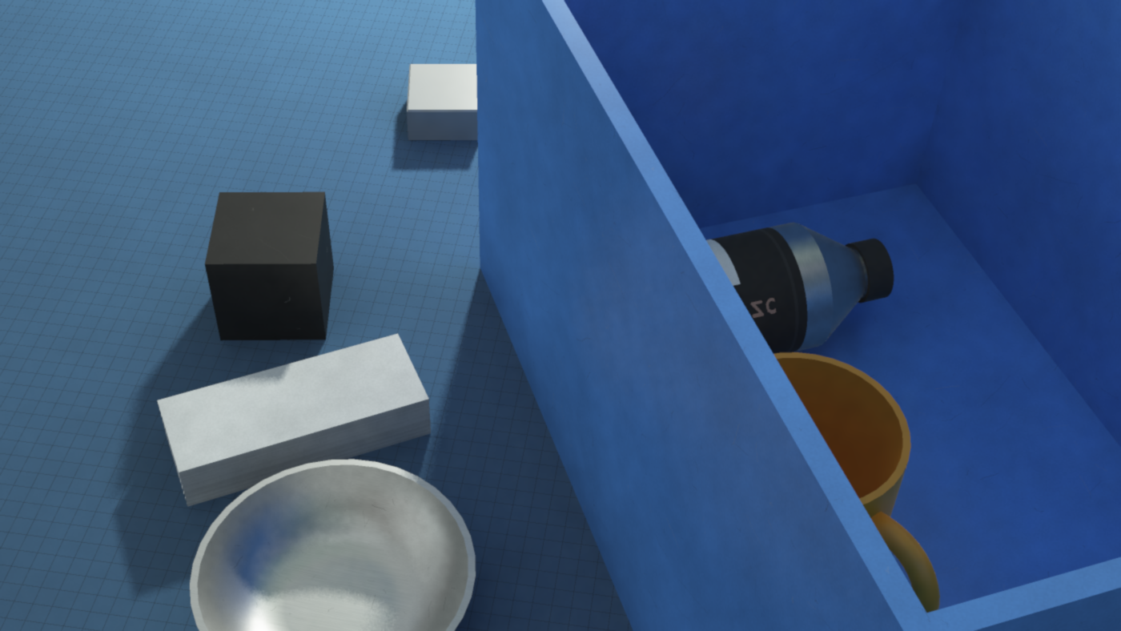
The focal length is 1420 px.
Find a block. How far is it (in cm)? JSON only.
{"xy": [271, 266], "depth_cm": 66.7}
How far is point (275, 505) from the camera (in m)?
0.608
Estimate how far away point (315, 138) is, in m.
0.815
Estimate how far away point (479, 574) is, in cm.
60.9
